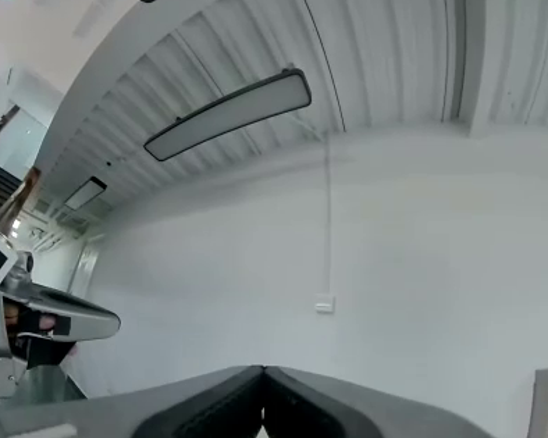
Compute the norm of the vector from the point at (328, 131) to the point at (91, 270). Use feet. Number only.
10.8
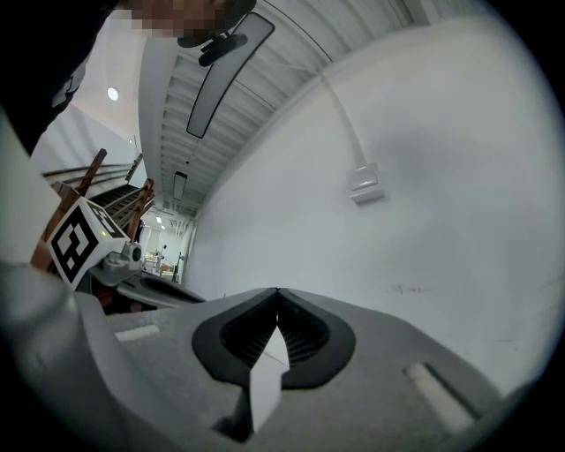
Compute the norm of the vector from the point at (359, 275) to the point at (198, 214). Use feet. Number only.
11.4
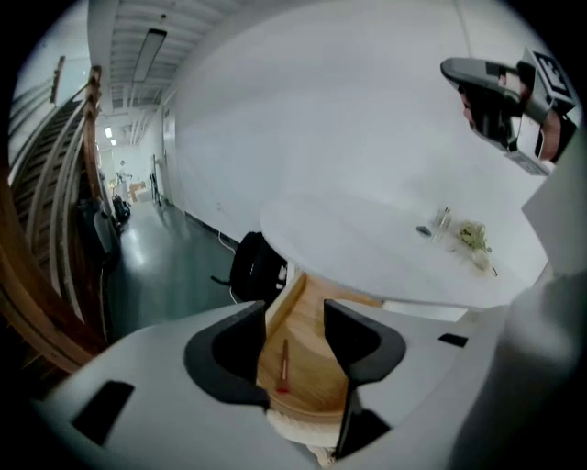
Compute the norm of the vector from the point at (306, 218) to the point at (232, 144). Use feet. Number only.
3.4
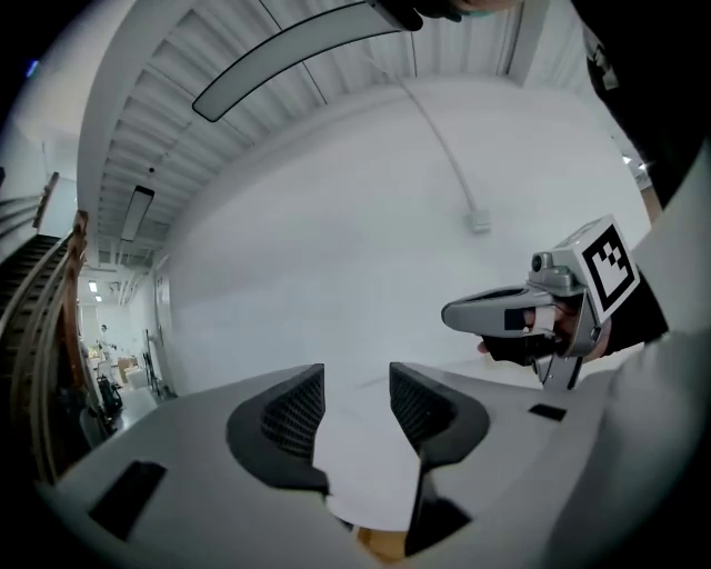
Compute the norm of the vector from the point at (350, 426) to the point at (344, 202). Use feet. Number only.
3.8
